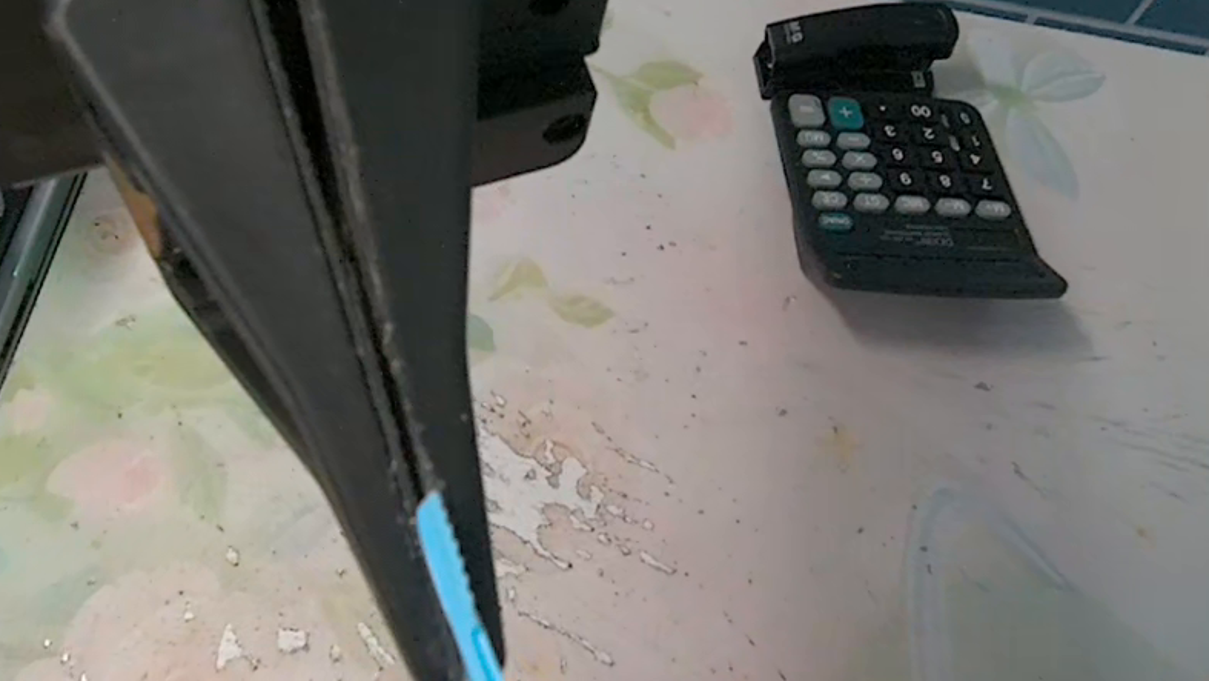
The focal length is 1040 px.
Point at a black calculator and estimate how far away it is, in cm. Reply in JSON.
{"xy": [911, 222], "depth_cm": 51.8}
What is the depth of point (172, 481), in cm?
43.9
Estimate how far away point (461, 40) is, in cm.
11.1
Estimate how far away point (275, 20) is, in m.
0.108
